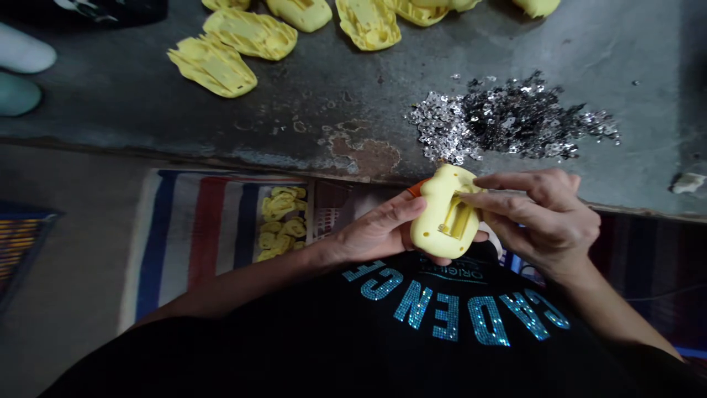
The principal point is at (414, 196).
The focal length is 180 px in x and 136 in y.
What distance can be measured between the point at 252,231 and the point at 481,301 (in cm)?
108.8

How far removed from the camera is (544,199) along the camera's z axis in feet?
0.436

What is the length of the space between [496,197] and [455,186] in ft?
0.129

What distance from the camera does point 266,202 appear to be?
870 millimetres

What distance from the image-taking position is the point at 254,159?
23.4 cm

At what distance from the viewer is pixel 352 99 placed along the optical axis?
0.245 metres

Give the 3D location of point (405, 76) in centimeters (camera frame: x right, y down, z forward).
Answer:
(-1.3, -22.6, 25.2)

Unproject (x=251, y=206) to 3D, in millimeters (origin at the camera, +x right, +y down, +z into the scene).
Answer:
(-768, 60, 839)

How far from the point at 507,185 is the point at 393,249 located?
0.139 meters

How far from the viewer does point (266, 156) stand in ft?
0.769

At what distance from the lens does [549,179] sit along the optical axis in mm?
127

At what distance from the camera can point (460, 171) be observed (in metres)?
0.177

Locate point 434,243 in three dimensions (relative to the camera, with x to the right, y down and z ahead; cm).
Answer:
(1.6, 4.7, 14.0)

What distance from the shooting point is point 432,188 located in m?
0.157

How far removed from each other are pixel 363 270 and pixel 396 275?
3.1 cm

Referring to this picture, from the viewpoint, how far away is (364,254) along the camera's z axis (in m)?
0.181

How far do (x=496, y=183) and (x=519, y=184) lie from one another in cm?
1.7

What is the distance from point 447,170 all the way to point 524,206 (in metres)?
0.079
